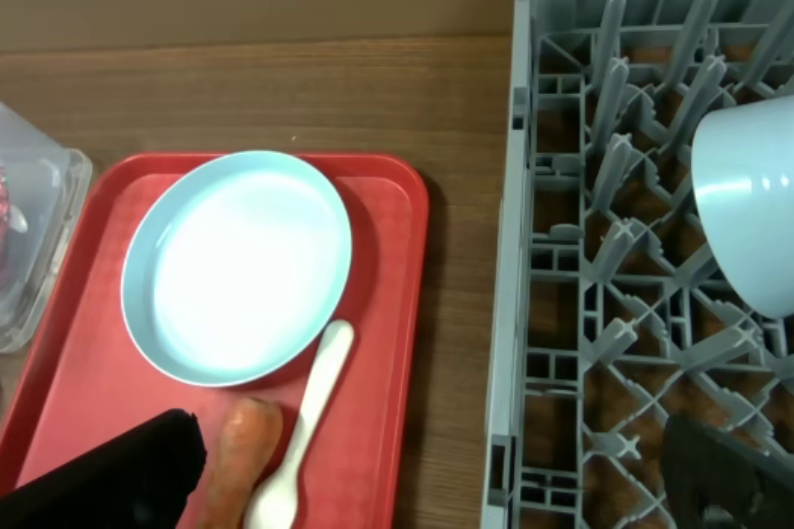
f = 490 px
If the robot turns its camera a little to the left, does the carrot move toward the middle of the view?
Yes.

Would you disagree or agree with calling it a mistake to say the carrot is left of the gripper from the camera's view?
Disagree.

